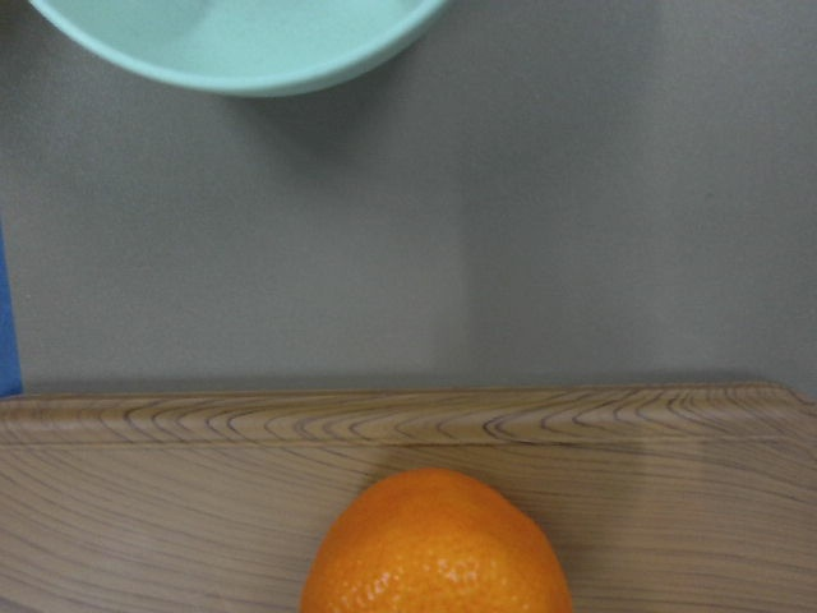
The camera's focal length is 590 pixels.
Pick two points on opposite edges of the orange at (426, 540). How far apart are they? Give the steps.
True span ≈ 6.1 cm
Endpoints: (324, 540), (547, 540)
Span in the image = 547 − 324 = 223 px
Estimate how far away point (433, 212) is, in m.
0.19
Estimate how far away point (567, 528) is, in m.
0.18
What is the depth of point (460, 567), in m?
0.14
